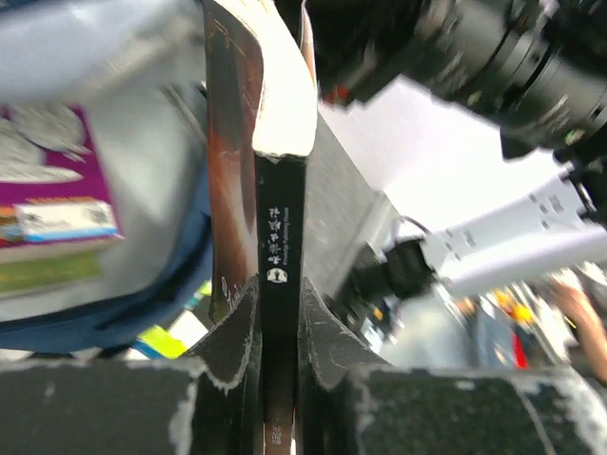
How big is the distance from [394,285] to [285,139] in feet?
1.915

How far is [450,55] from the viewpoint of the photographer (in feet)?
0.595

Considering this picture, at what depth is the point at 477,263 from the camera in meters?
0.557

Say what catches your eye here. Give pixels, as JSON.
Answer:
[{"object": "blurred purple book", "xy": [1, 181]}]

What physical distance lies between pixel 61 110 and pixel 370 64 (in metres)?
0.272

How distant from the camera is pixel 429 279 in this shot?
0.578 meters

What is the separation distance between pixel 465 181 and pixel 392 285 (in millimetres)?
343

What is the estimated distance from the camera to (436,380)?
0.033 meters

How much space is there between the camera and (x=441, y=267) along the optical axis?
0.566 meters

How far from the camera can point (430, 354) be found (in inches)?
30.74

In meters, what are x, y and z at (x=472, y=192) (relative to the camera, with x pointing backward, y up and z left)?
(-0.855, 0.071, -0.346)

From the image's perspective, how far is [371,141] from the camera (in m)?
0.866

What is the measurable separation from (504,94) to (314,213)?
48.7 centimetres

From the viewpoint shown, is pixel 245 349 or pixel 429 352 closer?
pixel 245 349

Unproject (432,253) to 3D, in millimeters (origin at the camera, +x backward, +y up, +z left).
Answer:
(-578, -36, -178)

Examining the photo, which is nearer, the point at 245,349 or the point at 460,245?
the point at 245,349

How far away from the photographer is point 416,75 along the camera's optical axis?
7.55 inches
